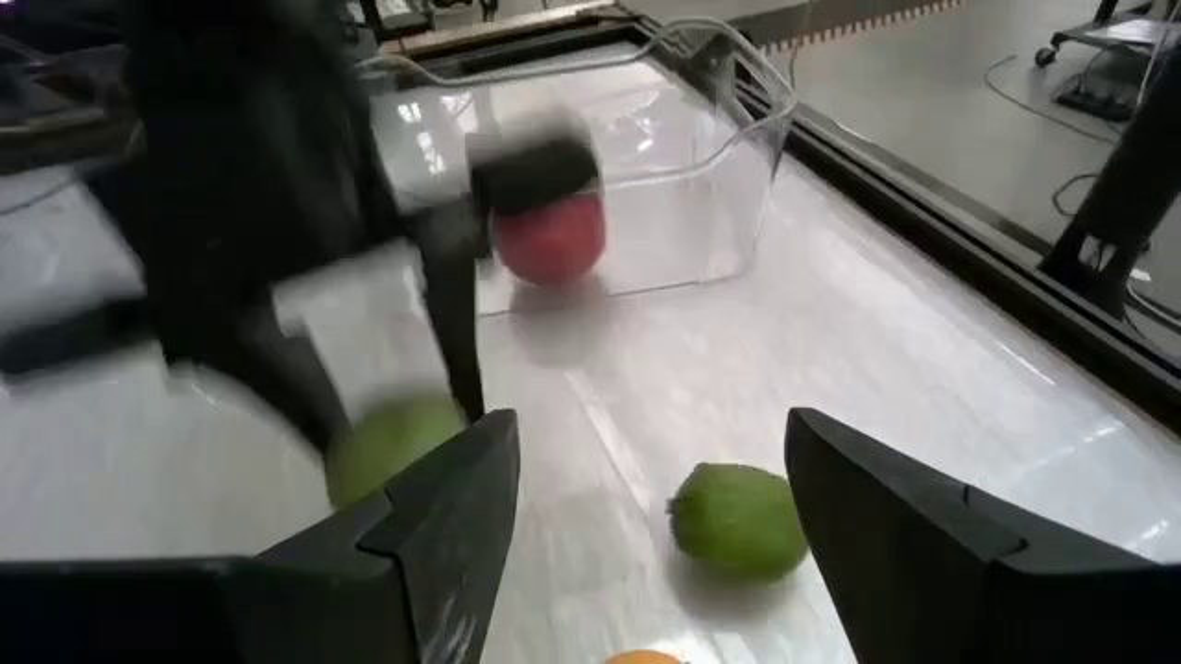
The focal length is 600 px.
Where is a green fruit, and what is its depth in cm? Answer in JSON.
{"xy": [731, 508], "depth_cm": 22.9}
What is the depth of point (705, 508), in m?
0.231
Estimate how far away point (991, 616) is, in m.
0.058
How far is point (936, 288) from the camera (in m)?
0.353
